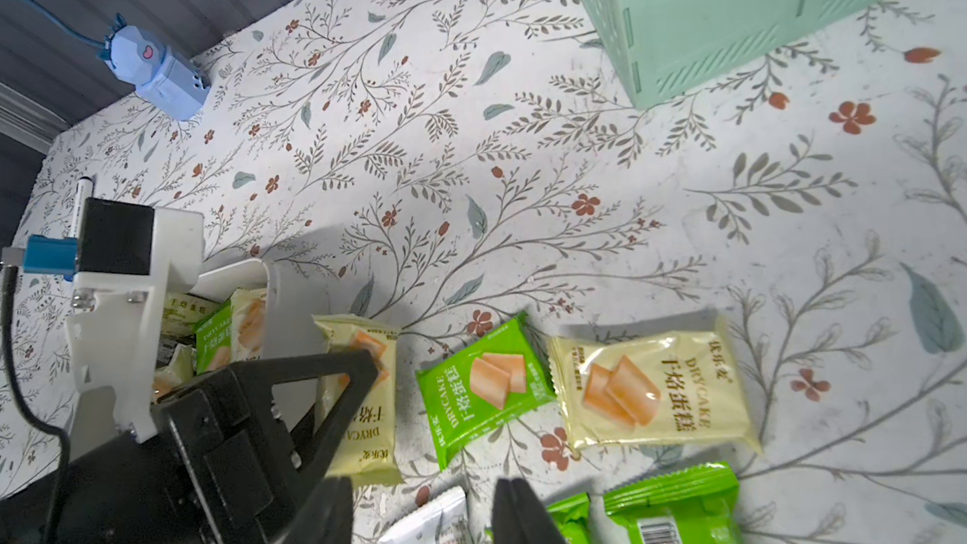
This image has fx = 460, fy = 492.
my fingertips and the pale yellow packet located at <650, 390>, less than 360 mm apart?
Yep
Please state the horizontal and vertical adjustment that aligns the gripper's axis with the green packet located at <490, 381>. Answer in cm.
3.3 right, 9.0 down
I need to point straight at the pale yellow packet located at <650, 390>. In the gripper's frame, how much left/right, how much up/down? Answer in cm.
10.3 right, 6.7 down
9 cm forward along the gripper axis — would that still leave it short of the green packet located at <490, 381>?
Yep
